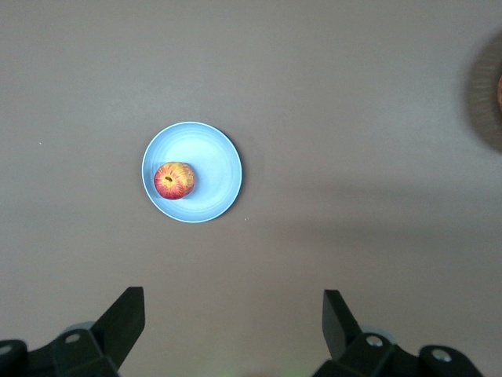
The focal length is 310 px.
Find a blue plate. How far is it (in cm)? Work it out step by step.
Position in the image: (194, 143)
Edges: (192, 122), (192, 222)
Size in the image = 222 - 122 = 100 px
Real size ~ 20.0 cm
Distance from the camera = focal length * real size / size in the image = 310 * 20.0 / 100 = 62.0 cm
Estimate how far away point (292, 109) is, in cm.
59.4
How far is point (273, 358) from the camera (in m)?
0.68
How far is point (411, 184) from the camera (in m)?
0.61
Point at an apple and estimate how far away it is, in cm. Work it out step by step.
Position in the image: (175, 178)
Edges: (154, 180), (194, 180)
Size in the image = 194 - 154 = 40 px
Real size ~ 7.4 cm
Distance from the camera = focal length * real size / size in the image = 310 * 7.4 / 40 = 57.4 cm
